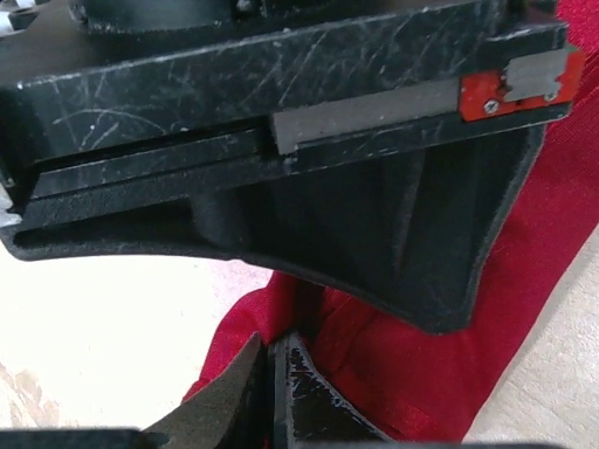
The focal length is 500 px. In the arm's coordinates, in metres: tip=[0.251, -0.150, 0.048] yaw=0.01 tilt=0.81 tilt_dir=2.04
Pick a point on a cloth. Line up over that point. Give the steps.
Cloth: pixel (414, 377)
Where the gripper would land: (293, 331)
Error right in the image ≈ 0.034 m
Error up in the image ≈ -0.015 m
Image right, in the arm's axes = (cos(yaw), sin(yaw)) = (cos(0.01), sin(0.01)) = (1.000, 0.010)
Image up, in the arm's axes = (-sin(yaw), cos(yaw)) = (-0.010, 1.000)
Move = error right * image right + error up * image up = 0.034 * (1.000, 0.010) + (-0.015) * (-0.010, 1.000) = (0.034, -0.015) m
Target = tip + move = (0.251, -0.150) + (0.034, -0.015) = (0.285, -0.165) m
Distance to move = sqrt(0.034^2 + (-0.015)^2) = 0.037 m
Lined up already (within 0.02 m)? 0.037 >= 0.02, so no
